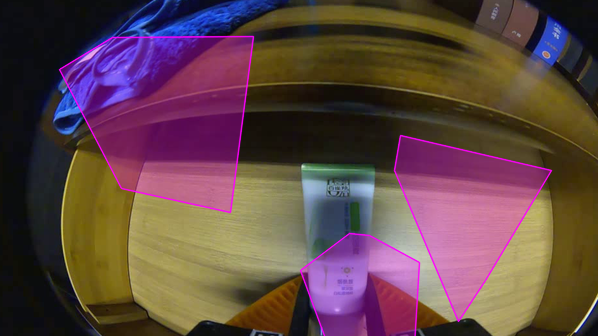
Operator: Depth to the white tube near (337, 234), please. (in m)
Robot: 0.107
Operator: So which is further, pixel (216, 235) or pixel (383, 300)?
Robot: pixel (216, 235)
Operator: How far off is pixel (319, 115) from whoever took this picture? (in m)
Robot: 0.177
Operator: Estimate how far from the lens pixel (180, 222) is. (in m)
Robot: 0.179
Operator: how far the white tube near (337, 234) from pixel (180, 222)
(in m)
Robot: 0.157
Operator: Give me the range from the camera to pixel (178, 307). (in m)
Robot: 0.152
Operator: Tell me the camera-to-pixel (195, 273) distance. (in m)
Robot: 0.159
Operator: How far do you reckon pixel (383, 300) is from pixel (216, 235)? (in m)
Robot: 0.145
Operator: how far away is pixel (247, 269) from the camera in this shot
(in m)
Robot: 0.151
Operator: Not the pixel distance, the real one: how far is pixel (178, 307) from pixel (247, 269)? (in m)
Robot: 0.123
